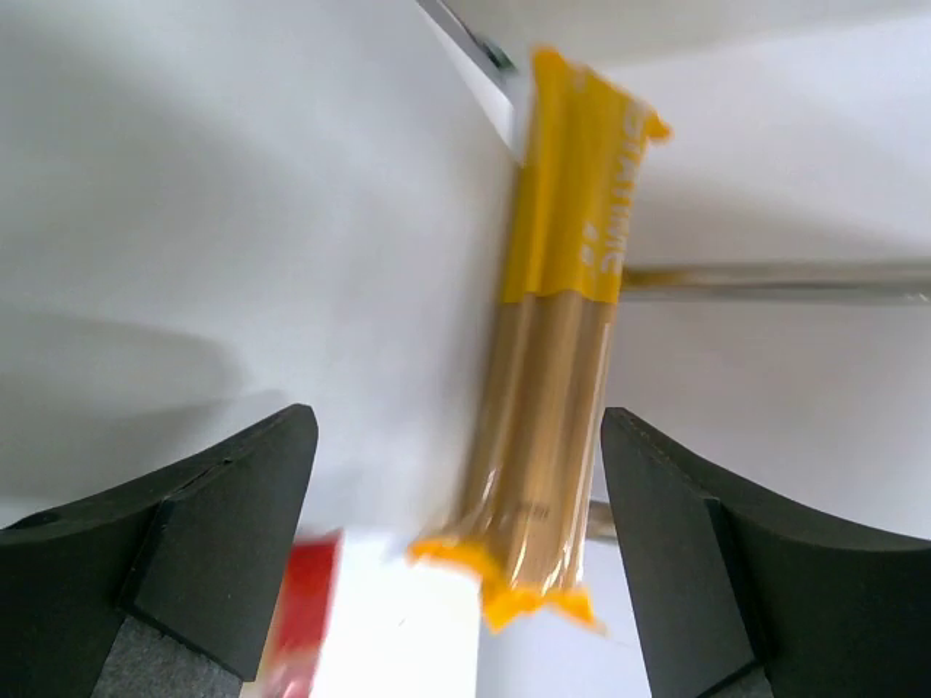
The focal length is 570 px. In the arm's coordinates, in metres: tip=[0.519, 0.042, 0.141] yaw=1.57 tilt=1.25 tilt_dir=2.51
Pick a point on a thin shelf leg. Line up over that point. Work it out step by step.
Thin shelf leg: pixel (786, 281)
Going straight down, the gripper lands at: (285, 404)
Offset right in the picture ≈ 0.275 m
Offset up in the picture ≈ 0.061 m
Picture right, in the arm's axes = (cos(yaw), sin(yaw)) = (cos(1.57), sin(1.57)) = (0.001, 1.000)
Picture up, in the arm's axes = (-sin(yaw), cos(yaw)) = (-1.000, 0.001)
Move = offset right × picture right + offset up × picture up = 0.275 × (0.001, 1.000) + 0.061 × (-1.000, 0.001) = (-0.061, 0.275) m
New position = tip + move = (0.519, 0.042) + (-0.061, 0.275) = (0.458, 0.317) m
Distance to move = √((-0.061)² + 0.275²) = 0.282 m
Lined up already (within 0.02 m)? 0.282 ≥ 0.02, so no
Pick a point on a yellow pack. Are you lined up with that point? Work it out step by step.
Yellow pack: pixel (560, 365)
Going straight down, the gripper lands at: (285, 404)
Offset right in the picture ≈ 0.172 m
Offset up in the picture ≈ 0.009 m
Picture right, in the arm's axes = (cos(yaw), sin(yaw)) = (cos(1.57), sin(1.57)) = (0.001, 1.000)
Picture up, in the arm's axes = (-sin(yaw), cos(yaw)) = (-1.000, 0.001)
Move = offset right × picture right + offset up × picture up = 0.172 × (0.001, 1.000) + 0.009 × (-1.000, 0.001) = (-0.009, 0.172) m
New position = tip + move = (0.519, 0.042) + (-0.009, 0.172) = (0.510, 0.214) m
Distance to move = √((-0.009)² + 0.172²) = 0.172 m
Lined up (within 0.02 m)? 0.172 ≥ 0.02, so no
